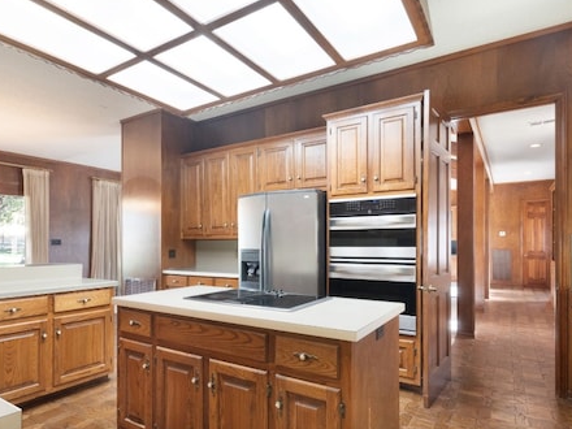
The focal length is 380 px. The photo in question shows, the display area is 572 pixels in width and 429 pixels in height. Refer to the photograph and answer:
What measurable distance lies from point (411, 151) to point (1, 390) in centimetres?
343

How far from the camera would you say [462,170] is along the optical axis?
5.20m

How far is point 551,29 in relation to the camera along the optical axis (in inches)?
123

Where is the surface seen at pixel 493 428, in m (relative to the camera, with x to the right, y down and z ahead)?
(1.35, 1.41, 2.50)

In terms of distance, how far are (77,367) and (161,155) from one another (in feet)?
8.43

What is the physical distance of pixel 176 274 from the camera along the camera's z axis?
428 cm

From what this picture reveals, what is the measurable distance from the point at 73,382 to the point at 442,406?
2.87m

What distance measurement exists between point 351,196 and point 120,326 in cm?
207

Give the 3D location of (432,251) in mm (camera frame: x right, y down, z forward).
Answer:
(1113, 295, 2990)

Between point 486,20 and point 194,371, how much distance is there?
3.10m

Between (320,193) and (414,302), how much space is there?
3.87 feet

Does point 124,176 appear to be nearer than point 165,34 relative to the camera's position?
No

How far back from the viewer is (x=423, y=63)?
3.57 metres

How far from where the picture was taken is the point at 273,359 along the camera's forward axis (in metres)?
1.56

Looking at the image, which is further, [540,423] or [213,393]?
[540,423]

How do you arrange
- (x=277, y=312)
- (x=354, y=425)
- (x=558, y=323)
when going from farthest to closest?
(x=558, y=323), (x=277, y=312), (x=354, y=425)

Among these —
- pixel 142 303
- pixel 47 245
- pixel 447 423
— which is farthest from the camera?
pixel 47 245

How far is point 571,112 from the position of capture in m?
3.07

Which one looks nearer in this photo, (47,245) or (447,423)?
(447,423)

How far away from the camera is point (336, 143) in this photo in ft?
11.0

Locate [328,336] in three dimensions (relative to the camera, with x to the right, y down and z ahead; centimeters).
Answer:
(16, 47, 142)

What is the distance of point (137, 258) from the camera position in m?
4.59

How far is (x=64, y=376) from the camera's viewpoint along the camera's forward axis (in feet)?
8.95
